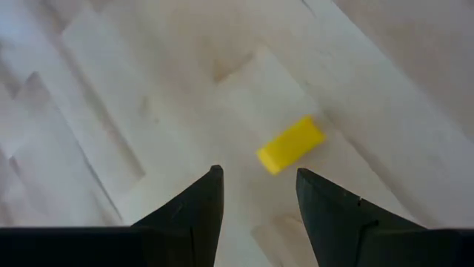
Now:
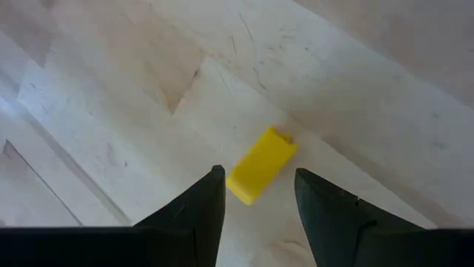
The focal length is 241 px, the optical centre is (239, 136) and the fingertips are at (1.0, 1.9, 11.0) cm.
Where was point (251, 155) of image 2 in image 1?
[283, 136]
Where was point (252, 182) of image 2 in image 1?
[280, 156]
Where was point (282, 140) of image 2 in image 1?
[314, 128]
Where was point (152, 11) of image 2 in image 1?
out of view
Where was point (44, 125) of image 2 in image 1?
[81, 64]
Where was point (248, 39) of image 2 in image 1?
[304, 40]
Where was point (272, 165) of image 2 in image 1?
[301, 146]
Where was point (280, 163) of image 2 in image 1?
[308, 146]
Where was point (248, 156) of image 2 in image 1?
[280, 137]
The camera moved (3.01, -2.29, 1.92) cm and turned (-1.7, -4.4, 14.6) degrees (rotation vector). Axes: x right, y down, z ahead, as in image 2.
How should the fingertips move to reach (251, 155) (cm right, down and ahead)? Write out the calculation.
In image 1: (283, 136)
Lens distortion: small
With the camera's turn undone = (283, 136) rotated by (1.7, 4.4, -14.6) degrees = (300, 115)
Shift in x = 300 - 251 = 49 px
Pixels from centre = 300 - 239 = 61 px
Depth = (focal length · move right - pixels from centre · move ahead) / shift = (241 · 3.01 - 61 · 1.92) / 49 = (725.41 - 117.12) / 49 = 608.29 / 49 = 12.4 cm
Right of the camera = (x - centre x) · depth / focal length = (251 - 239) · 12.4 / 241 = 0.6 cm
Down from the camera = (y - centre y) · depth / focal length = (155 - 136) · 12.4 / 241 = 1.0 cm
Offset = (right, down, depth) - fingertips = (0.6, 1.0, 12.4) - (1.0, 1.9, 11.0) = (-0.4, -0.9, 1.4) cm
Between the fingers? no
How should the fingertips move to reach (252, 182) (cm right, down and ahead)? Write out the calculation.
In image 1: (280, 156)
Lens distortion: small
With the camera's turn undone = (280, 156) rotated by (1.7, 4.4, -14.6) degrees = (302, 136)
Shift in x = 302 - 252 = 50 px
Pixels from centre = 302 - 239 = 63 px
Depth = (focal length · move right - pixels from centre · move ahead) / shift = (241 · 3.01 - 63 · 1.92) / 50 = (725.41 - 120.96) / 50 = 604.45 / 50 = 12.1 cm
Right of the camera = (x - centre x) · depth / focal length = (252 - 239) · 12.1 / 241 = 0.7 cm
Down from the camera = (y - centre y) · depth / focal length = (182 - 136) · 12.1 / 241 = 2.3 cm
Offset = (right, down, depth) - fingertips = (0.7, 2.3, 12.1) - (1.0, 1.9, 11.0) = (-0.3, 0.4, 1.1) cm
Between the fingers? maybe
